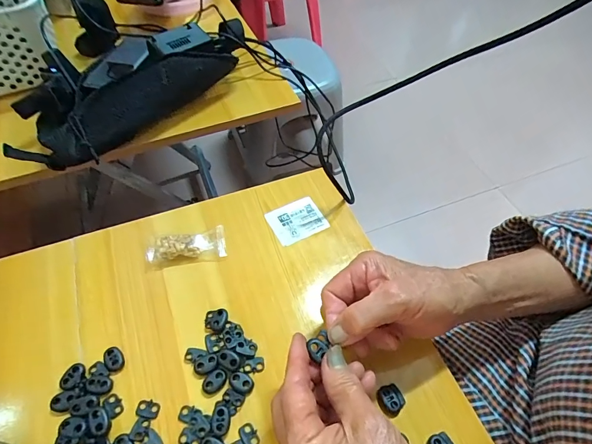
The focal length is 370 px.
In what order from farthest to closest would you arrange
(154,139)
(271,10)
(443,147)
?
(443,147) > (271,10) > (154,139)

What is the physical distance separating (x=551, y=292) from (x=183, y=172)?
3.228 feet

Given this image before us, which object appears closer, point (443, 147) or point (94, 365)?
point (94, 365)

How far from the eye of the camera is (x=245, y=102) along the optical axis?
0.516m

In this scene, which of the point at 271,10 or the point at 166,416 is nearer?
the point at 166,416

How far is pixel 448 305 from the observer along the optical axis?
27.2cm

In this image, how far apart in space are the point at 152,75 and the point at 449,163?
5.558 feet

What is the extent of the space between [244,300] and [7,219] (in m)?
0.833

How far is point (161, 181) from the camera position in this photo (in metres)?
1.099

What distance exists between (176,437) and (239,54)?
52.4cm

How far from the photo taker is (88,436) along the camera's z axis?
27.7cm

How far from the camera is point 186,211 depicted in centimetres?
41.8

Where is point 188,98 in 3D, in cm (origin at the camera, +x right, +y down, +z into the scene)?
(-15.0, -17.3, 51.4)

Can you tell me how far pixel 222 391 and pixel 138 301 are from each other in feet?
0.400

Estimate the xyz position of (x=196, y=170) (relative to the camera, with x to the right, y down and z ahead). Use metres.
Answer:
(-0.300, -0.156, 1.107)

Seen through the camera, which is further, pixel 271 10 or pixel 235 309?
pixel 271 10

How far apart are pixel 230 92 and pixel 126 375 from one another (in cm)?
39.6

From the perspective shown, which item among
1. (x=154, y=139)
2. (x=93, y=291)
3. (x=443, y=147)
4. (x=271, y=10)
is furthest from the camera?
(x=443, y=147)

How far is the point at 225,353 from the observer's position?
31.5 centimetres

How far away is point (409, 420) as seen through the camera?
0.979ft

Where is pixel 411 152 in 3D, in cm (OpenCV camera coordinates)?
(58.1, -34.9, 184.9)

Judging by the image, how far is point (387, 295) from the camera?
263mm

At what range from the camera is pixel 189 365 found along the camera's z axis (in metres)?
0.319
